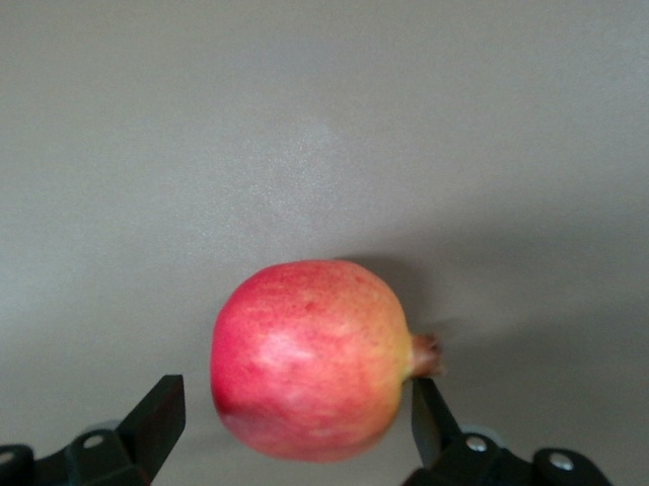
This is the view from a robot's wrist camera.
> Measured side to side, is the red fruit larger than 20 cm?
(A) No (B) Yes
(A) No
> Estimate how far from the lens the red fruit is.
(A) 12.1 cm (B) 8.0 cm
(A) 12.1 cm
